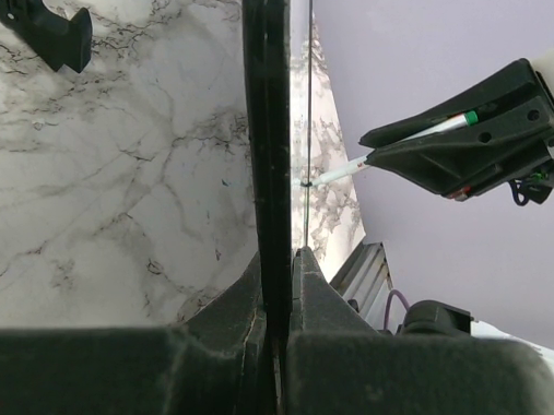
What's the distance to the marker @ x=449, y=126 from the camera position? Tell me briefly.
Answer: The depth at the marker @ x=449, y=126 is 29.1 cm.
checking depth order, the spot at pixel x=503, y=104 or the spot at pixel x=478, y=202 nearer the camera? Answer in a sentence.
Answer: Between the spot at pixel x=503, y=104 and the spot at pixel x=478, y=202, the lens is nearest to the spot at pixel x=503, y=104.
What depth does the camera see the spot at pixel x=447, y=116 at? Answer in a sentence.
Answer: The distance between the lens and the spot at pixel x=447, y=116 is 29.6 cm.
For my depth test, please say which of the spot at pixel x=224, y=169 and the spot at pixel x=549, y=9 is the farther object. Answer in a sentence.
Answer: Of the spot at pixel x=224, y=169 and the spot at pixel x=549, y=9, the more distant from the viewpoint is the spot at pixel x=549, y=9.
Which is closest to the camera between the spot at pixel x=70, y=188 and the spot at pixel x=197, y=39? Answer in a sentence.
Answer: Of the two, the spot at pixel x=70, y=188 and the spot at pixel x=197, y=39, the one nearest the camera is the spot at pixel x=70, y=188.
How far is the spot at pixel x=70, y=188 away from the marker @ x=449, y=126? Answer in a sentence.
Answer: The segment joining the spot at pixel x=70, y=188 and the marker @ x=449, y=126 has a length of 24.1 cm.
